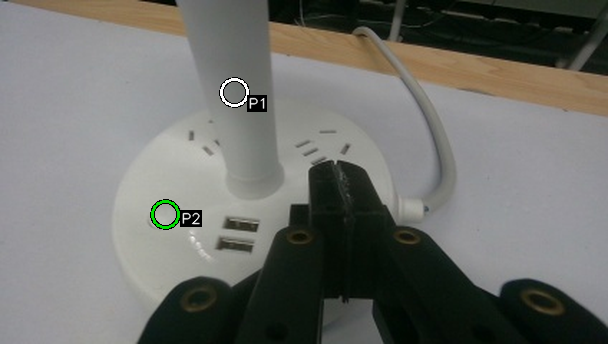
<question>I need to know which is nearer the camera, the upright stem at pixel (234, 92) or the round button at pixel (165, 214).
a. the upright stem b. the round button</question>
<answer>a</answer>
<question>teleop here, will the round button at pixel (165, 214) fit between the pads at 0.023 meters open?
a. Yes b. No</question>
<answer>a</answer>
